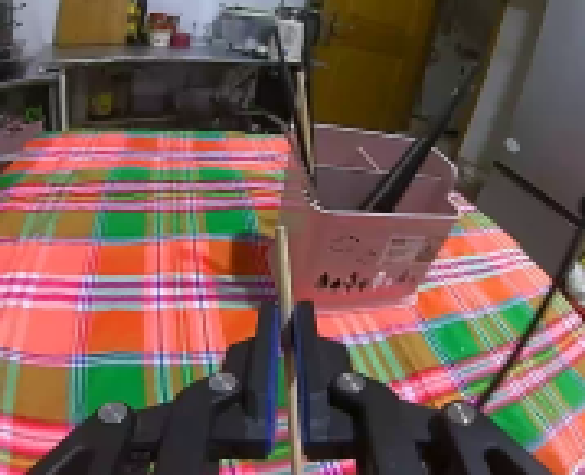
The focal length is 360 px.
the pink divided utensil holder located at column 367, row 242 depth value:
28 centimetres
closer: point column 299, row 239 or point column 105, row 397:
point column 105, row 397
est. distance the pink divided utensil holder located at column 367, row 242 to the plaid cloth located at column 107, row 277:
23 centimetres
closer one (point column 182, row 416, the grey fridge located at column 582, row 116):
point column 182, row 416
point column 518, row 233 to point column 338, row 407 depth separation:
107 centimetres
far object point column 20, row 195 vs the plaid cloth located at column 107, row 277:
point column 20, row 195
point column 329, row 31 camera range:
149 centimetres
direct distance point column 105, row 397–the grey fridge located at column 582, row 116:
137 centimetres
